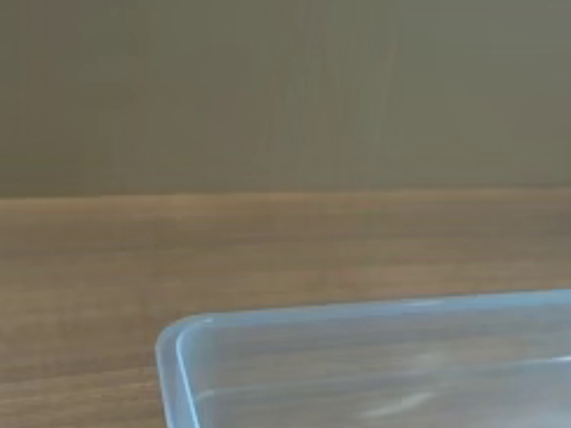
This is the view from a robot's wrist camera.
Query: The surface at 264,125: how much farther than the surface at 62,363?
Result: 8.5 in
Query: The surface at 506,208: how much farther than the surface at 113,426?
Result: 11.9 in
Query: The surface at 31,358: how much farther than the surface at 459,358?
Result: 3.6 in
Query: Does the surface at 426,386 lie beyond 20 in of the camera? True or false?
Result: false
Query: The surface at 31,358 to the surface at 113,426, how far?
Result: 3.0 in
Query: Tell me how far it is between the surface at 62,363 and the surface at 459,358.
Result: 8.6 in
